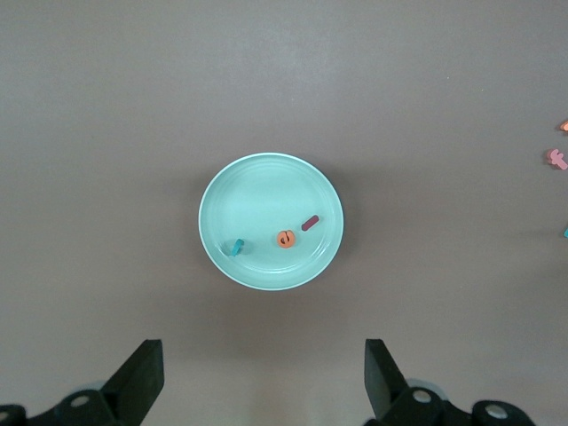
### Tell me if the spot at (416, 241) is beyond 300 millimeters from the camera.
yes

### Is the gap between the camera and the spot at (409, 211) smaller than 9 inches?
no

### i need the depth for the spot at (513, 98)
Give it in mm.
approx. 444 millimeters

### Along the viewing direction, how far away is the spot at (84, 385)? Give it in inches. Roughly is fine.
approx. 23 inches

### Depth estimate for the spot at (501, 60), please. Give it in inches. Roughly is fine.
approx. 17 inches

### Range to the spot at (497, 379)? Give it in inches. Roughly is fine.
approx. 23 inches

